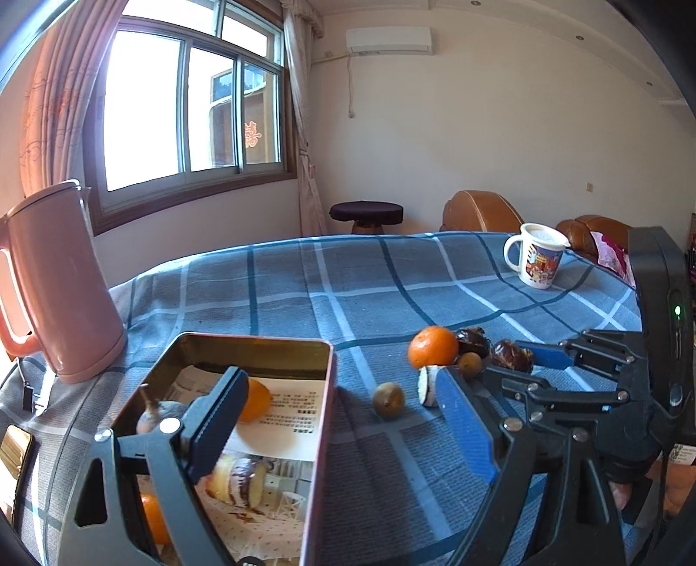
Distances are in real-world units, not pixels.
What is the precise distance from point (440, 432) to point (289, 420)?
119 mm

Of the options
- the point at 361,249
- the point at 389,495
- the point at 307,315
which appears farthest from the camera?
the point at 361,249

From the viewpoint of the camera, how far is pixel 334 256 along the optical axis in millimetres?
396

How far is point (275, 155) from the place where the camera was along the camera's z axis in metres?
1.986

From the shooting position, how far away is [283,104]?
5.855 ft

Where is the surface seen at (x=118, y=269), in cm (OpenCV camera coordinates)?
(-90.0, -11.6, 79.7)

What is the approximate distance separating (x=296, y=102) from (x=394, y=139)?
36.73 inches

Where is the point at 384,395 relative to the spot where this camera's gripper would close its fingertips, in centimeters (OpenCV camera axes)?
(3.4, 3.8, 5.9)

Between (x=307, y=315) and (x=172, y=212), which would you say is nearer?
(x=307, y=315)

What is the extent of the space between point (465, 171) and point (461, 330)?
7.760ft

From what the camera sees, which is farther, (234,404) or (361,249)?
(361,249)

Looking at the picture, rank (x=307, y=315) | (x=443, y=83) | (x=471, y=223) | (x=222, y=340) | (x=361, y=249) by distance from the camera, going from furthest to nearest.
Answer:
(x=443, y=83)
(x=471, y=223)
(x=361, y=249)
(x=307, y=315)
(x=222, y=340)

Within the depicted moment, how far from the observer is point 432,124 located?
1905 millimetres

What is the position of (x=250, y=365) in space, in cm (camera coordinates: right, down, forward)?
(-8.4, 6.2, 23.3)

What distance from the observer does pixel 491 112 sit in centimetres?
166.4

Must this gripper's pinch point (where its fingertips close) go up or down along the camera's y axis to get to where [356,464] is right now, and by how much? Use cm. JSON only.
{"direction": "down", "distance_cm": 8.0}

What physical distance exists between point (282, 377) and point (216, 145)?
1.690 metres

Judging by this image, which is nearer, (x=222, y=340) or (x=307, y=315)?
(x=222, y=340)

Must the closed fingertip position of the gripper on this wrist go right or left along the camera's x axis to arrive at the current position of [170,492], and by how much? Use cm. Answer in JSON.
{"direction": "left", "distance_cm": 4.3}

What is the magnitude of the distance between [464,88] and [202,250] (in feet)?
8.185

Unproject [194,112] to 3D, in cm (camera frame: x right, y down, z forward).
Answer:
(-83.2, -105.6, 107.3)

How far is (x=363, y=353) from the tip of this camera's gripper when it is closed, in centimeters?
13.2

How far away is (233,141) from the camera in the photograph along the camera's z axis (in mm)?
1474

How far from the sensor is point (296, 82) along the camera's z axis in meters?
1.657

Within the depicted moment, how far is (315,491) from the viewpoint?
103mm

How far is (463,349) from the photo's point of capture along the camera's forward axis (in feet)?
0.751

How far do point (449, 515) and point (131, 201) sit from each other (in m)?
1.338
